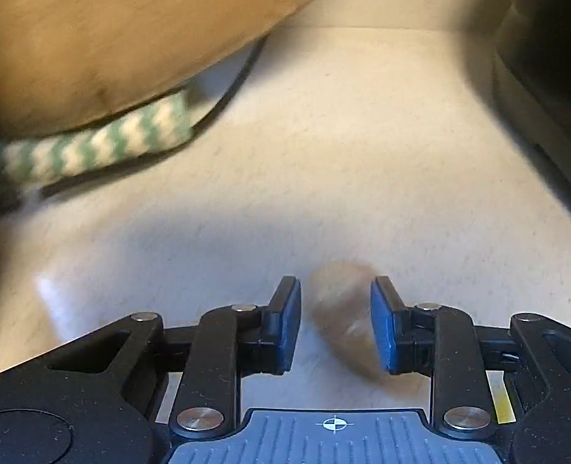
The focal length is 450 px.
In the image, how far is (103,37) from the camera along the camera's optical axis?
186mm

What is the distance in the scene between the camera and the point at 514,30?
28.9 centimetres

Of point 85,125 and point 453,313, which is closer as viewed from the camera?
point 453,313

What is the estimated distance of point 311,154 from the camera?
26.9 centimetres

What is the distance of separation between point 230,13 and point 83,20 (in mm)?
71

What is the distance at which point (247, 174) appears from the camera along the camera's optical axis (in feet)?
0.821

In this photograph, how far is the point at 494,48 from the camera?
317 mm

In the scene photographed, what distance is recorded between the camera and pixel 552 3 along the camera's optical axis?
9.72 inches

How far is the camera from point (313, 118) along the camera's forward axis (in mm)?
290

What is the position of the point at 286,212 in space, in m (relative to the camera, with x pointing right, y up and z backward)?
(0.000, 0.010, -0.240)

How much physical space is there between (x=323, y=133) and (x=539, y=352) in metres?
0.225

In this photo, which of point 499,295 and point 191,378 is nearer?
point 191,378

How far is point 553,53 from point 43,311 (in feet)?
1.126

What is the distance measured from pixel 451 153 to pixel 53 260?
0.256 metres

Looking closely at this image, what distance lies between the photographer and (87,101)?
0.202 m

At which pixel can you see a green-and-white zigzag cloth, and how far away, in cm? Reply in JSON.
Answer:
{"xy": [90, 147], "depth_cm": 21.0}

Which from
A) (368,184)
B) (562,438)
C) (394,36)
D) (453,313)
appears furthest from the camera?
(394,36)

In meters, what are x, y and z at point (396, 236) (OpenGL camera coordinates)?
(0.060, -0.003, -0.245)
